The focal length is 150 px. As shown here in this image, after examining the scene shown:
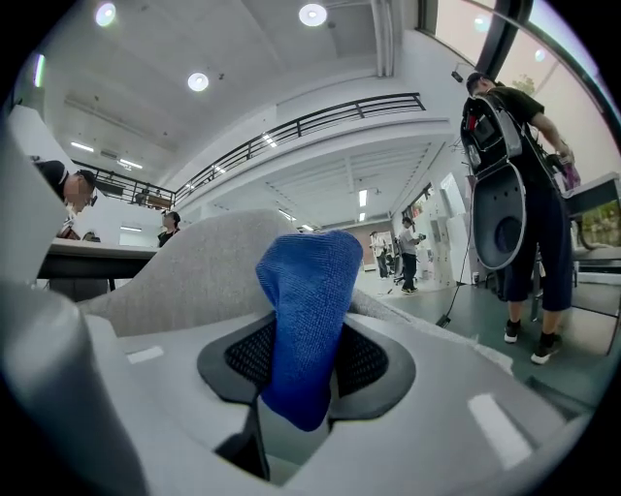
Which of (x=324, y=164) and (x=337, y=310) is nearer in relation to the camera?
(x=337, y=310)

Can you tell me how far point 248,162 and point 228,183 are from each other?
714 mm

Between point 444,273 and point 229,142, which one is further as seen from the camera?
point 229,142

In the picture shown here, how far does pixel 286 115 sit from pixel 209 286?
13.912 ft

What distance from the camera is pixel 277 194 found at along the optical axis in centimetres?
379.6

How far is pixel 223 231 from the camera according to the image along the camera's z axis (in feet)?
0.84

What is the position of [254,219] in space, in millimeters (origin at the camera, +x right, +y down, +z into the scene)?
(-95, -43, 246)

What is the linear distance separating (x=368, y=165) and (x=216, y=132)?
4.72 m

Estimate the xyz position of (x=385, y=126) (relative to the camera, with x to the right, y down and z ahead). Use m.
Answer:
(1.253, -1.929, 1.863)

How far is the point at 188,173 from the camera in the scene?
204.01 inches

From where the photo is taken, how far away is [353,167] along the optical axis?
3038mm

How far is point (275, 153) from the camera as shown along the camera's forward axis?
7.994 ft

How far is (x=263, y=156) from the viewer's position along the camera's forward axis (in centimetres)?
253.2

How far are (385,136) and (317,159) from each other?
119.3 centimetres

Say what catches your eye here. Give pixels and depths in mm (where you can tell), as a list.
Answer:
- cloth [305, 300]: 71 mm
- hall [524, 193]

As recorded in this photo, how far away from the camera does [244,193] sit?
3144 mm

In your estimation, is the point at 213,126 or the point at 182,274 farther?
the point at 213,126

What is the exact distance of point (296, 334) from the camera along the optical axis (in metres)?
0.07
